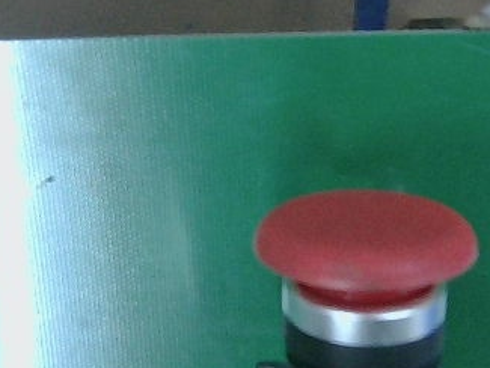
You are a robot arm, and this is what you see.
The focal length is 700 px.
<question>If you measured from the camera, would the glossy green conveyor belt at (49,305) or the red button at (361,249) be closer? Tell me briefly.</question>
<answer>The red button, it seems.</answer>
